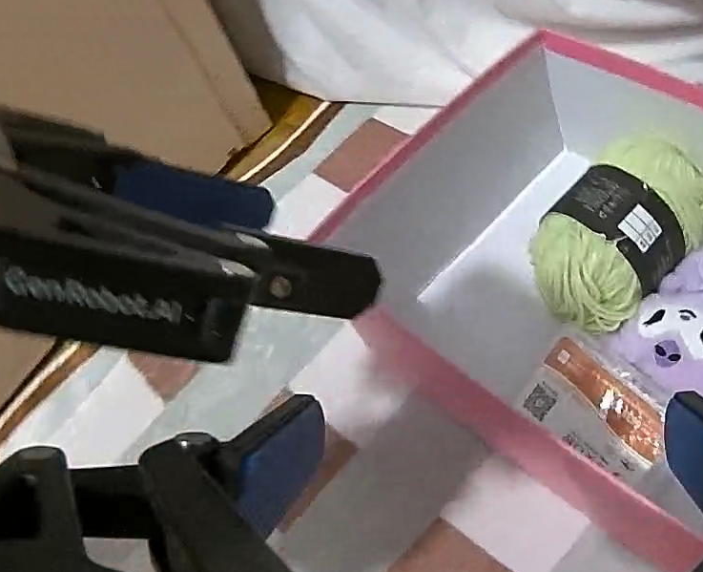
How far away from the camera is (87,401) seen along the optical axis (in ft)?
1.676

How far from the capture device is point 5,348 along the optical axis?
525 mm

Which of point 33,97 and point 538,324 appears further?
point 33,97

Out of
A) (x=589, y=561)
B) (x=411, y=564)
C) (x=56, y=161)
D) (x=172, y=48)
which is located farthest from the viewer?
(x=172, y=48)

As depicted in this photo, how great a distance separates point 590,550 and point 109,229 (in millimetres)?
298

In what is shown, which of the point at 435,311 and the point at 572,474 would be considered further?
the point at 435,311

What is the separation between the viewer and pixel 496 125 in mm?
422

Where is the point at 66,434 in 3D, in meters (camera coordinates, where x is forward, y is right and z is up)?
(0.501, -0.219, -0.111)

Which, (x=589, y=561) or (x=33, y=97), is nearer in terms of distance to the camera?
(x=589, y=561)

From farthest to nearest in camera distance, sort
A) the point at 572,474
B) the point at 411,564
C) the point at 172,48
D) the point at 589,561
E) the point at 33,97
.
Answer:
the point at 172,48
the point at 33,97
the point at 411,564
the point at 589,561
the point at 572,474

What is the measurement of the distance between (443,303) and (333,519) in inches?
5.95

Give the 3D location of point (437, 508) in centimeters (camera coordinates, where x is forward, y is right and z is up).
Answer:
(37.6, 4.4, -12.2)

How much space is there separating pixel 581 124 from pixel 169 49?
0.311 m

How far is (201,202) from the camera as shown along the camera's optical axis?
0.714 feet

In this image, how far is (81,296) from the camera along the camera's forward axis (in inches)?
4.91

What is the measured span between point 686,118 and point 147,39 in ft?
1.246

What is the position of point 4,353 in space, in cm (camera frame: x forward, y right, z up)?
(52.6, -28.4, -5.7)

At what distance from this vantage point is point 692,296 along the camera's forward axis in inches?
13.66

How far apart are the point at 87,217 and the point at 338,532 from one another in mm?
298

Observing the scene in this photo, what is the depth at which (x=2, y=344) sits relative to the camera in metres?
0.521

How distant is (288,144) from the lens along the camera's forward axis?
0.591 metres

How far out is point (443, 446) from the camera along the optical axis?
0.395m

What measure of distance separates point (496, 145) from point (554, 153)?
0.067 meters
